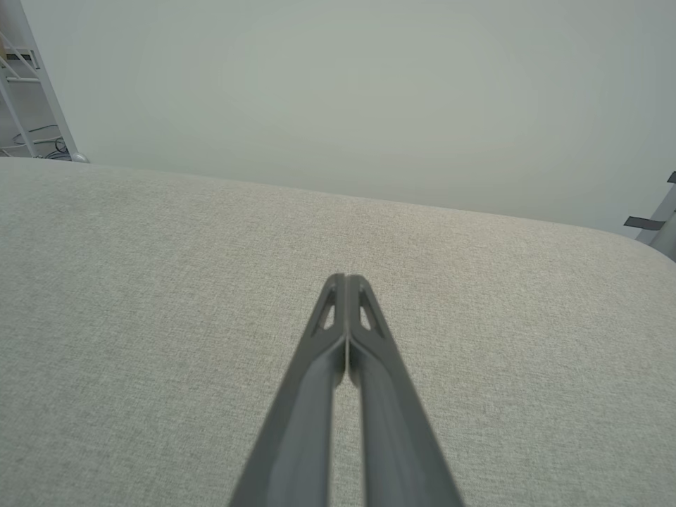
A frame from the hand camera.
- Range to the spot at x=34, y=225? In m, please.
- 0.346 m
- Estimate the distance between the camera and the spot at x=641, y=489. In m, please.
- 0.202 m
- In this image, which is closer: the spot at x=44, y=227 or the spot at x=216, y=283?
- The spot at x=216, y=283
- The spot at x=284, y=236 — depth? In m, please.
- 0.360 m
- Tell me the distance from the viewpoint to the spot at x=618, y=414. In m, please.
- 0.237 m
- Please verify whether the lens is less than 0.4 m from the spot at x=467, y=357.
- Yes
